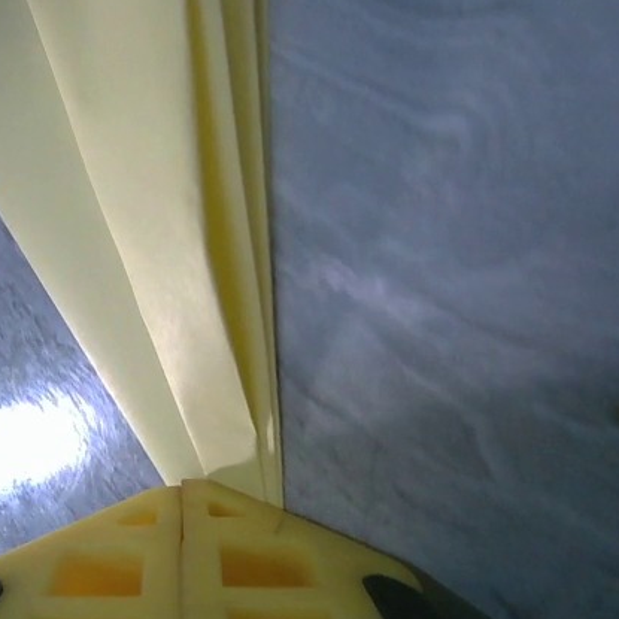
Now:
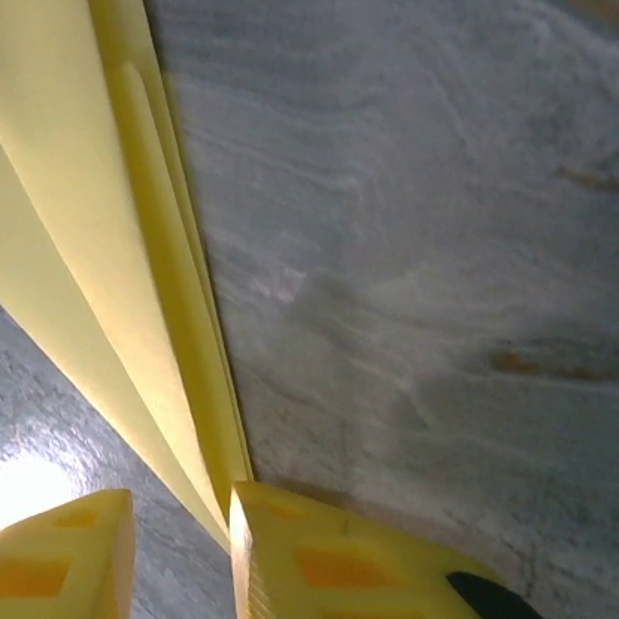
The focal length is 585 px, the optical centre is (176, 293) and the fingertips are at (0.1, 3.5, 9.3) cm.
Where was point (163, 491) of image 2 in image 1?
[151, 473]
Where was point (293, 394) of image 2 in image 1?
[321, 399]
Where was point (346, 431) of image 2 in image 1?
[380, 459]
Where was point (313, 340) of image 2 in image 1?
[360, 336]
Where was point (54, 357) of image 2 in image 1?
[57, 300]
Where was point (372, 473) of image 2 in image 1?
[401, 517]
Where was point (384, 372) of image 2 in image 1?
[446, 393]
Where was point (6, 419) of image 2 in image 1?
[3, 360]
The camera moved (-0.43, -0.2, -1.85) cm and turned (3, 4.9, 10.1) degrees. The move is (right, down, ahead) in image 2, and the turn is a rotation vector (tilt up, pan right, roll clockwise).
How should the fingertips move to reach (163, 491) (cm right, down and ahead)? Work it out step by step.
Match in image 1: (151, 473)
Lens distortion: small
With the camera's turn undone = (151, 473) rotated by (-3, -4.9, -10.1) degrees = (135, 514)
Disparity in x = 135 - 163 = -28 px
Pixels from centre = 135 - 176 = -41 px
Depth = (focal length × move right - pixels from centre × move ahead) / disparity = (585 × (-0.43) - (-41) × (-1.85)) / (-28) = (-251.55 - 75.85) / (-28) = -327.4 / (-28) = 11.7 cm
Right of the camera = (x - centre x) × depth / focal length = (163 - 176) × 11.7 / 585 = -0.3 cm
Down from the camera = (y - centre y) × depth / focal length = (491 - 293) × 11.7 / 585 = 4.0 cm
Offset = (right, down, depth) - fingertips = (-0.3, 4.0, 11.7) - (0.1, 3.5, 9.3) = (-0.4, 0.5, 2.4) cm
Between the fingers? no
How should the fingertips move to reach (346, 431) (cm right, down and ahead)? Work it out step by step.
Match in image 1: (380, 459)
Lens distortion: small
With the camera's turn undone = (380, 459) rotated by (-3, -4.9, -10.1) degrees = (356, 454)
Disparity in y = 454 - 431 = 23 px
Pixels from centre = 454 - 293 = 161 px
Depth = (focal length × move down - pixels from centre × move ahead) / disparity = (585 × (-0.2) - 161 × (-1.85)) / 23 = (-117 - (-297.85)) / 23 = 180.85 / 23 = 7.9 cm
Right of the camera = (x - centre x) × depth / focal length = (346 - 176) × 7.9 / 585 = 2.3 cm
Down from the camera = (y - centre y) × depth / focal length = (431 - 293) × 7.9 / 585 = 1.9 cm
Offset = (right, down, depth) - fingertips = (2.3, 1.9, 7.9) - (0.1, 3.5, 9.3) = (2.2, -1.6, -1.4) cm
Between the fingers? no
